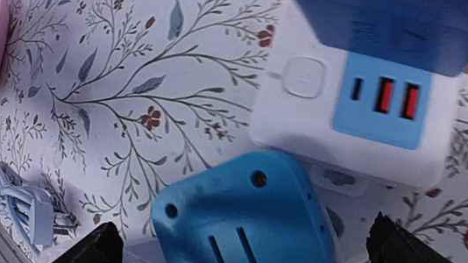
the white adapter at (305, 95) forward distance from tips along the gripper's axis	4 centimeters
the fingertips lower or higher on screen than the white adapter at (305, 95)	lower
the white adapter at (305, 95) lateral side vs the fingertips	right
